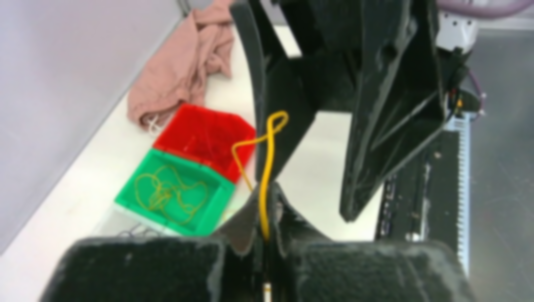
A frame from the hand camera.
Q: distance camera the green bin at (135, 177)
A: 50.4 cm
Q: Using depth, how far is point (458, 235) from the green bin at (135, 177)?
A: 56.0 cm
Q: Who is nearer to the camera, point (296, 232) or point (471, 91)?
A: point (296, 232)
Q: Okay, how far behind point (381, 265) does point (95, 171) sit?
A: 60.1 cm
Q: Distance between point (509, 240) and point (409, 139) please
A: 41.1 cm
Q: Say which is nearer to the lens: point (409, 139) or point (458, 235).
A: point (409, 139)
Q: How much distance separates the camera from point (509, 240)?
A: 41.0 cm
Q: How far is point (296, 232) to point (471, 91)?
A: 64.3 cm
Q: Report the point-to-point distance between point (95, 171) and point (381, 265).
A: 73.7 cm
